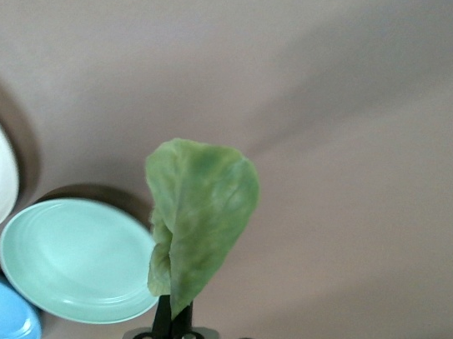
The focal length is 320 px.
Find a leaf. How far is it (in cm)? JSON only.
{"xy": [203, 184], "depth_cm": 14.1}
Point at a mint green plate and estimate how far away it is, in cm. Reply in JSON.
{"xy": [75, 254], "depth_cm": 39.8}
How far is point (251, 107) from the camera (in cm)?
30.6
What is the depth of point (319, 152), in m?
0.32
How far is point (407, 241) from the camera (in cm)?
37.1
